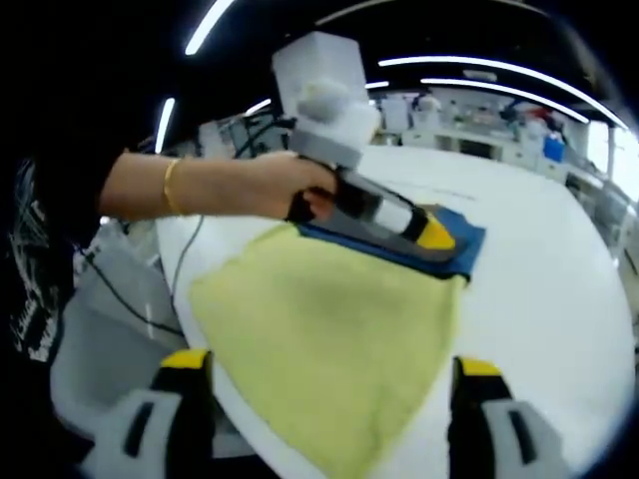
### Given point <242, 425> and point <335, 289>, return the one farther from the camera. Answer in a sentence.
Of point <242, 425> and point <335, 289>, the one with the larger depth is point <335, 289>.

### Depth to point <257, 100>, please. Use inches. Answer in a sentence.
Looking through the camera, point <257, 100> is about 163.7 in away.

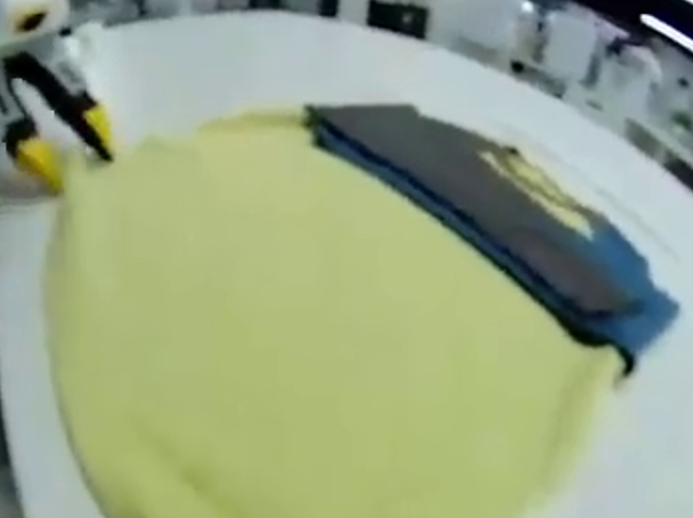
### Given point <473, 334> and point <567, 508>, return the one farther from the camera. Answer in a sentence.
Of point <473, 334> and point <567, 508>, the one with the larger depth is point <473, 334>.

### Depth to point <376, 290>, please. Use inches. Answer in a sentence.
Looking through the camera, point <376, 290> is about 8.1 in away.

